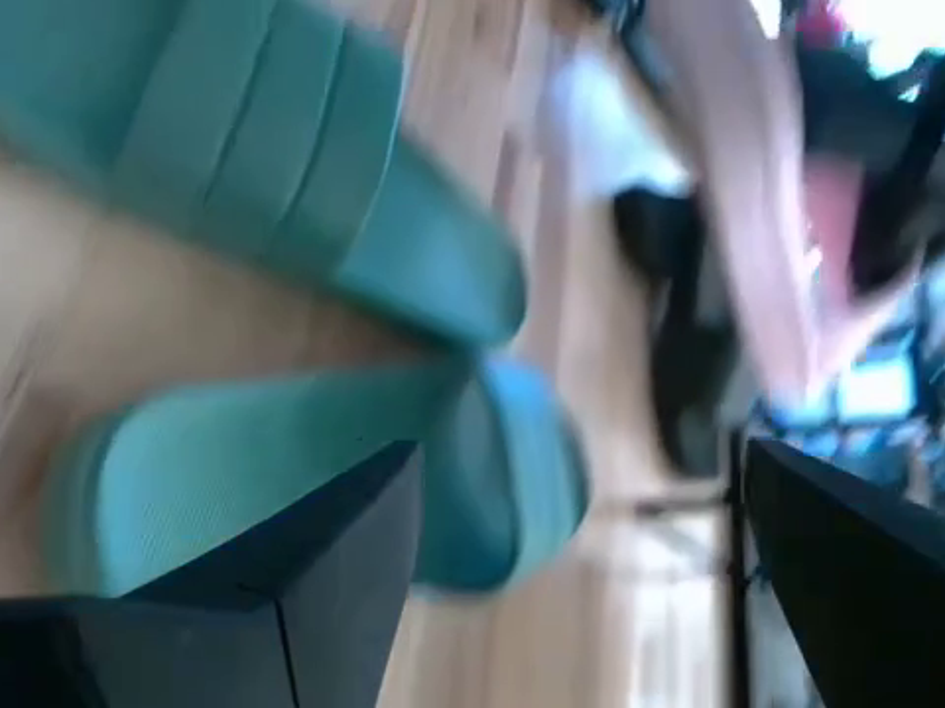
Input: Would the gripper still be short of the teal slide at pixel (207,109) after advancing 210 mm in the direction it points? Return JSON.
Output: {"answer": false}
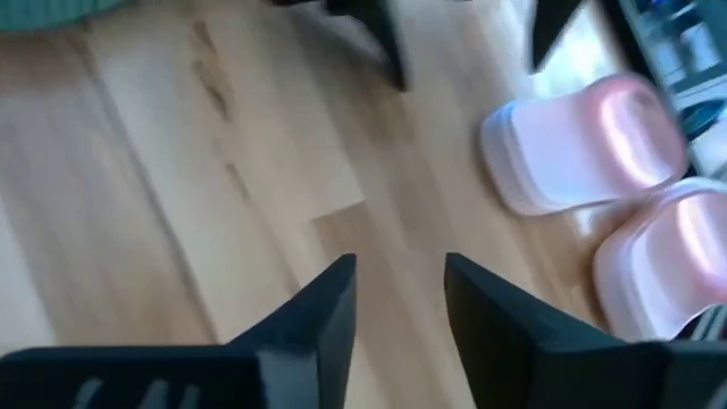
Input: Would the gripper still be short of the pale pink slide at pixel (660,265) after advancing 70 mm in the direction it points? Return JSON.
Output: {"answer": true}
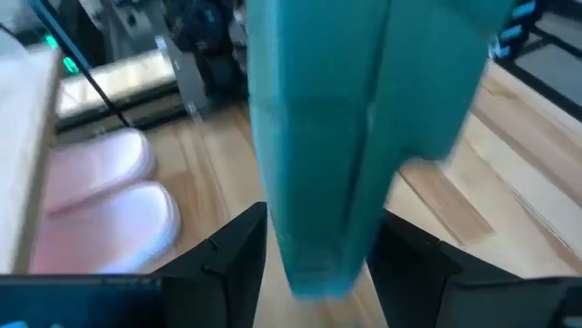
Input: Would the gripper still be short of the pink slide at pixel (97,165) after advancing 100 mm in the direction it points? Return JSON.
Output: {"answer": true}
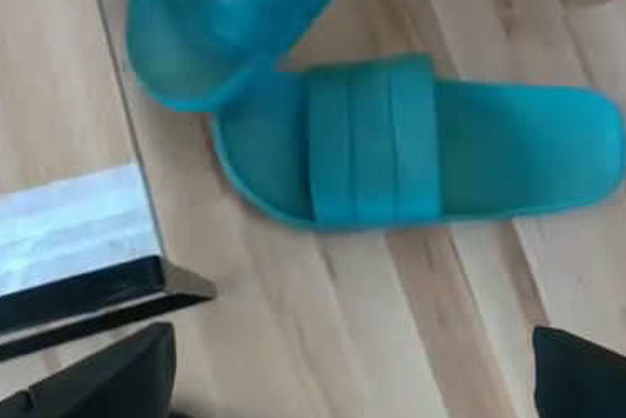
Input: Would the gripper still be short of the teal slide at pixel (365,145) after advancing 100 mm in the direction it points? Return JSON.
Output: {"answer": true}
